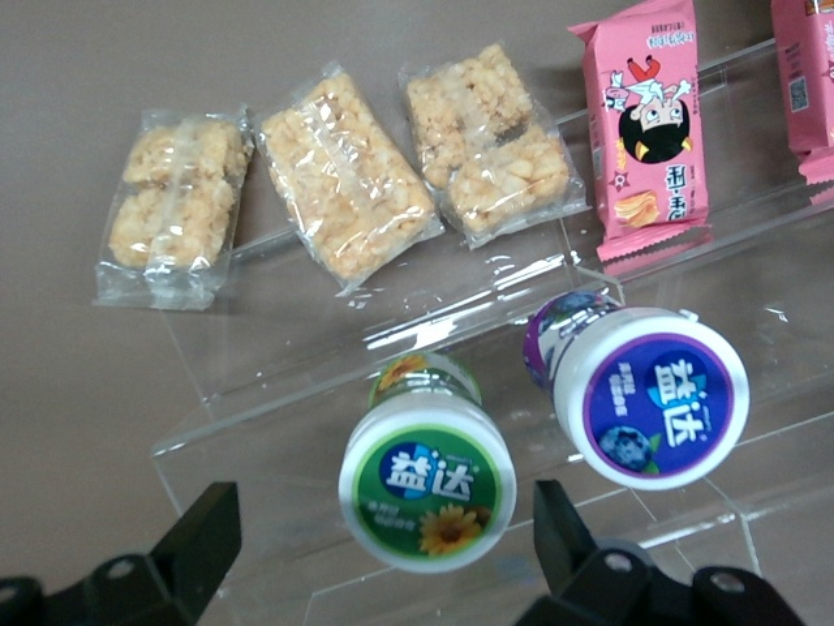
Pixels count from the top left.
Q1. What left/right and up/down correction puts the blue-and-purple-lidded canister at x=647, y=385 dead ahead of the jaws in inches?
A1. right 3.0, up 1.3

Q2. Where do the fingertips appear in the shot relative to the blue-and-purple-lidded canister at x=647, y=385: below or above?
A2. below

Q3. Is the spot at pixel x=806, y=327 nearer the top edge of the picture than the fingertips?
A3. yes

